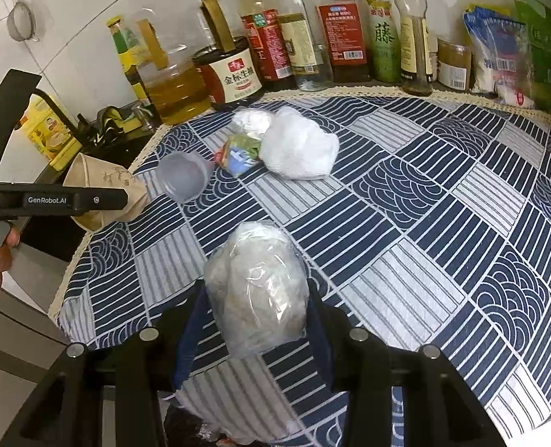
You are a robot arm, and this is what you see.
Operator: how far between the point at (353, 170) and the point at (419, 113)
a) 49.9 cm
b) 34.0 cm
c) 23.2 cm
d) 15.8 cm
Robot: d
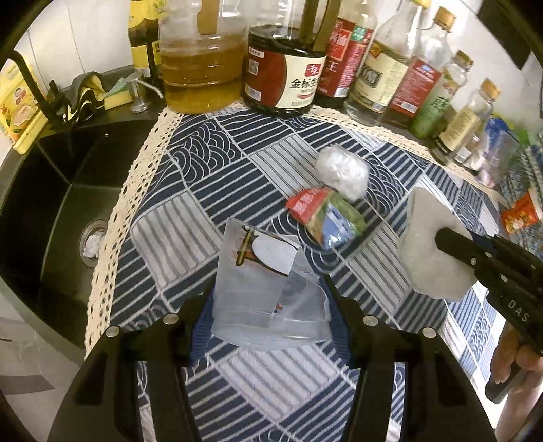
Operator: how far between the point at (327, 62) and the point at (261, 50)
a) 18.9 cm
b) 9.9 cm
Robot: b
